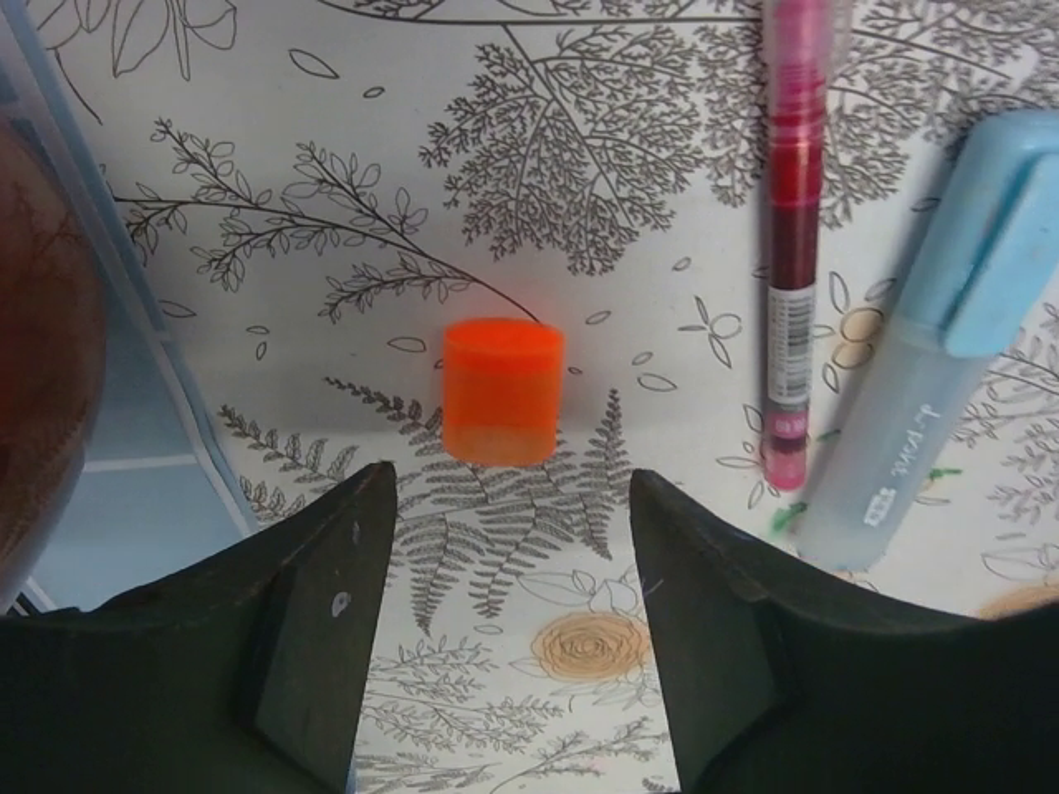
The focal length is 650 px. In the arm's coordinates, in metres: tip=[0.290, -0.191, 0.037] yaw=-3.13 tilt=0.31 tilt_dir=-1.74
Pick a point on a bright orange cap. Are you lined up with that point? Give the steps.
Bright orange cap: at (502, 396)
Spot straight below the gripper: (509, 470)
Gap right in the image ≈ -0.002 m
Gap up in the image ≈ 0.021 m
Image right, in the arm's axes = (cos(yaw), sin(yaw)) = (cos(-3.13), sin(-3.13)) = (-1.000, -0.012)
Image up, in the arm's axes = (-sin(yaw), cos(yaw)) = (0.012, -1.000)
Move = gap right × image right + gap up × image up = -0.002 × (-1.000, -0.012) + 0.021 × (0.012, -1.000) = (0.002, -0.021) m
New position = tip + move = (0.290, -0.191) + (0.002, -0.021) = (0.292, -0.212) m
Distance to move = √(0.002² + (-0.021)²) = 0.021 m
Lined up (within 0.02 m)? 0.021 ≥ 0.02, so no
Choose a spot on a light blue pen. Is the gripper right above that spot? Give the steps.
Light blue pen: at (987, 257)
Spot straight below the gripper: (509, 470)
Gap right in the image ≈ 0.091 m
Gap up in the image ≈ 0.053 m
Image right, in the arm's axes = (cos(yaw), sin(yaw)) = (cos(-3.13), sin(-3.13)) = (-1.000, -0.012)
Image up, in the arm's axes = (-sin(yaw), cos(yaw)) = (0.012, -1.000)
Move = gap right × image right + gap up × image up = 0.091 × (-1.000, -0.012) + 0.053 × (0.012, -1.000) = (-0.090, -0.054) m
New position = tip + move = (0.290, -0.191) + (-0.090, -0.054) = (0.200, -0.245) m
Distance to move = √((-0.090)² + (-0.054)²) = 0.105 m
Lined up (within 0.02 m)? 0.105 ≥ 0.02, so no
